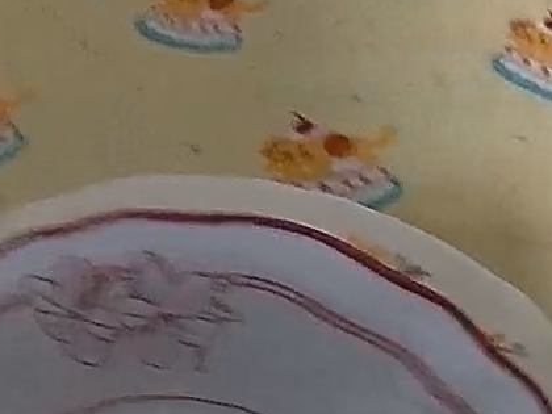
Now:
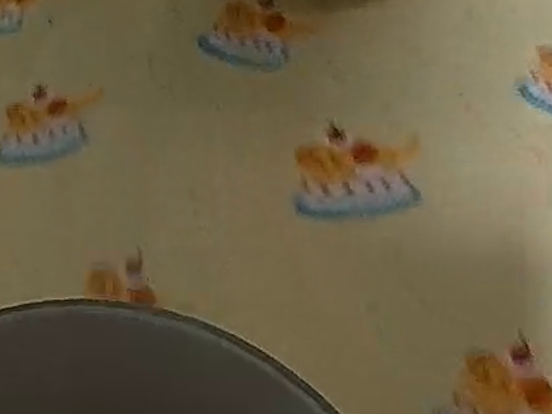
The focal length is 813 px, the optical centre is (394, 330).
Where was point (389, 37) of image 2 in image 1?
out of view
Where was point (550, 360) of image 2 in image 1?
out of view
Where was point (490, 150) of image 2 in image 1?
out of view
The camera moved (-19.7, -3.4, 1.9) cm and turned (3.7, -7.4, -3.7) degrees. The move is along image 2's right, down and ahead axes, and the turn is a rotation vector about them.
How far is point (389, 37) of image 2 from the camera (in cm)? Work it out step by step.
Same point in image 1: out of view, so can't triangulate
Depth by eye: about 26.7 cm
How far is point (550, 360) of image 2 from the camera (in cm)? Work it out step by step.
Same point in image 1: out of view, so can't triangulate
Depth by eye: about 21.4 cm
